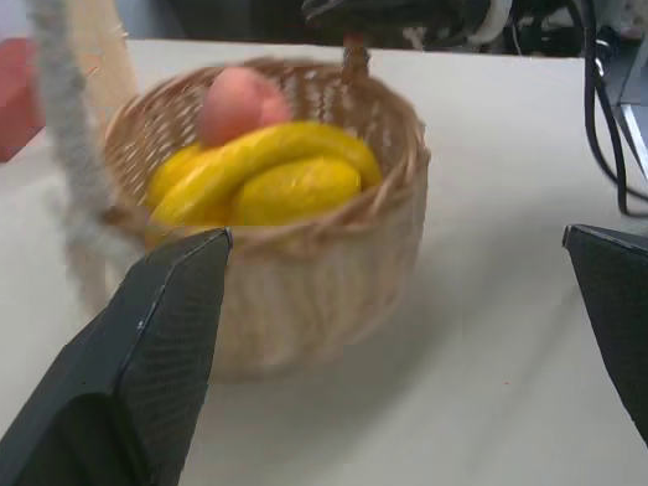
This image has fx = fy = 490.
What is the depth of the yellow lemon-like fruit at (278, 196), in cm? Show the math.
Actual size ≈ 7.5 cm
Opposite edges: (231, 210), (358, 173)
Size in the image = sqrt((358 - 231)^2 + (210 - 173)^2) = 132 px
Depth = focal length * actual size / size in the image = 490 * 7.5 / 132 = 27.8 cm
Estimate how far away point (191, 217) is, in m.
0.256
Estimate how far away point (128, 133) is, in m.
0.312
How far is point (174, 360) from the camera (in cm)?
7.0
